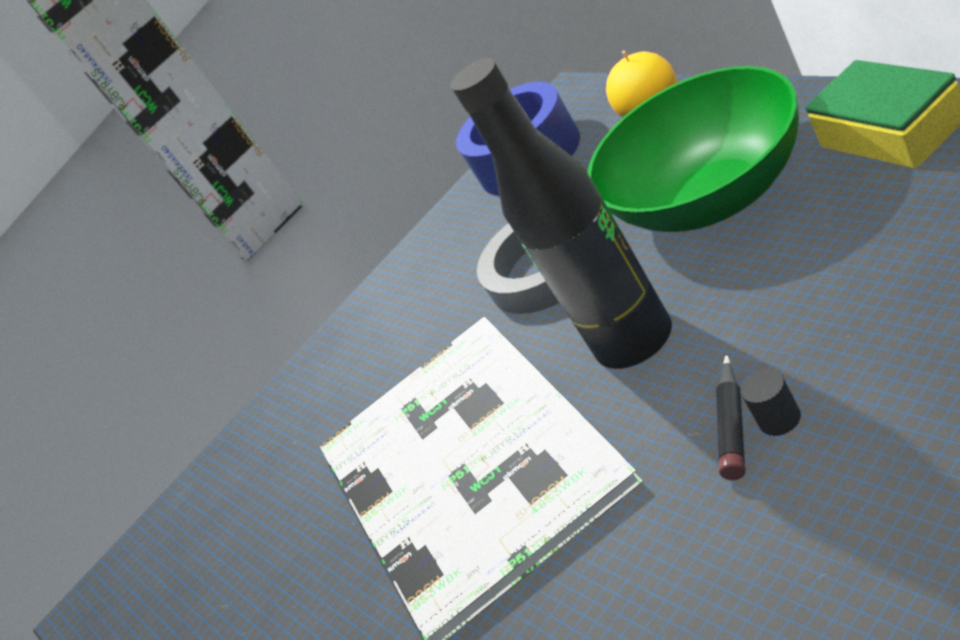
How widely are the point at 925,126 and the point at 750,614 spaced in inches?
14.46

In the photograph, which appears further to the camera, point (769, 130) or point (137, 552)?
point (137, 552)

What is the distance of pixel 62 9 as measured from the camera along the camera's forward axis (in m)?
2.62

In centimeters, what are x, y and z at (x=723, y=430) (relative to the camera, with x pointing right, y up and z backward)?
(14.4, -6.5, -66.2)

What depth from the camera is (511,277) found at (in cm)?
92.0

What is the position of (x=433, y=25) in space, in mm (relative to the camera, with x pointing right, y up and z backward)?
(-150, 948, -3596)

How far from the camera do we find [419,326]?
0.94 m

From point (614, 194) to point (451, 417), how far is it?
220mm

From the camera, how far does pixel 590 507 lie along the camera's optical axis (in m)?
0.68

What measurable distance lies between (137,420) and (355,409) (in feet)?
6.43

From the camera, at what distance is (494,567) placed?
2.234ft

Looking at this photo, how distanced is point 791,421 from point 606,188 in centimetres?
28.5

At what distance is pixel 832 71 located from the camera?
53.67 inches

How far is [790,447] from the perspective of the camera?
64.7cm

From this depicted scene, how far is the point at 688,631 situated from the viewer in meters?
0.59

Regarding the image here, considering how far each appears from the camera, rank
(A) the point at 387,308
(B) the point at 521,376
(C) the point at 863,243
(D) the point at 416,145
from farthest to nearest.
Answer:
(D) the point at 416,145 → (A) the point at 387,308 → (B) the point at 521,376 → (C) the point at 863,243

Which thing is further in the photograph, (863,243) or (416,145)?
(416,145)
